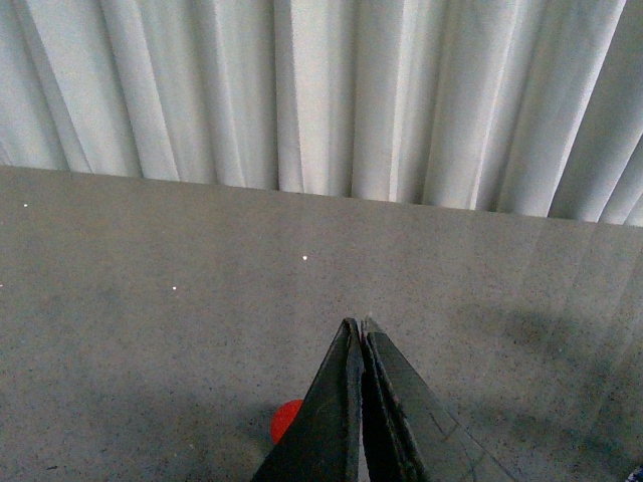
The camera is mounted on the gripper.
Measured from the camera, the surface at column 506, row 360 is 40.3 cm away.
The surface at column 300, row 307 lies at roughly 47.0 cm from the camera.
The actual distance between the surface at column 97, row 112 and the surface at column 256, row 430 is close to 61.8 cm.
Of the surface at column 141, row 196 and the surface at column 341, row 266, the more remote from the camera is the surface at column 141, row 196.
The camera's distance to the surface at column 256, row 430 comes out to 33.6 cm.
